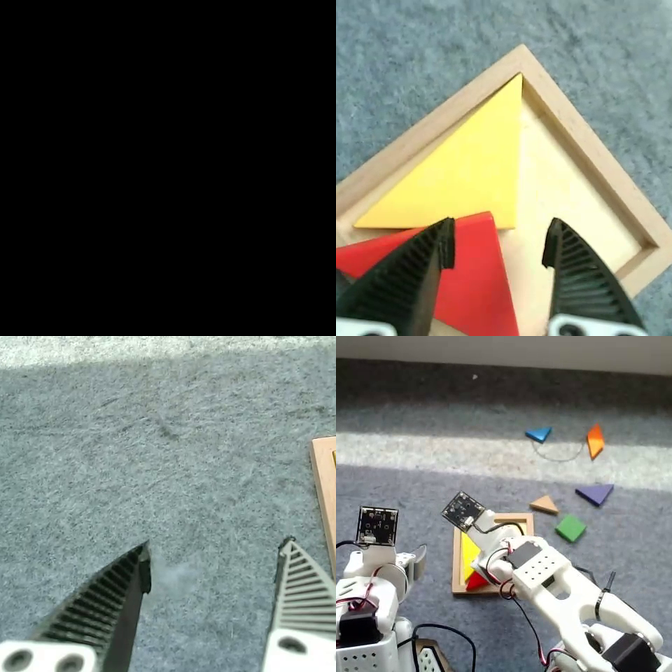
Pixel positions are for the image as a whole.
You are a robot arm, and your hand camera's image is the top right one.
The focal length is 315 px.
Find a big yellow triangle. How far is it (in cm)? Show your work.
Location: (469, 174)
Endpoints: (436, 149), (509, 228)
Span in the image = sqrt((509 - 436)**2 + (228 - 149)**2) = 108 px
Real span ~ 4.7 cm
Depth = focal length * real span / span in the image = 315 * 4.7 / 108 = 13.7 cm
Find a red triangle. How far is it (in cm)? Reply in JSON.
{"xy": [475, 286], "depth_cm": 13.2}
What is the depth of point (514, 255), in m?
0.14
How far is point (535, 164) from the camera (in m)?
0.14
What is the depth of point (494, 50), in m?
0.15
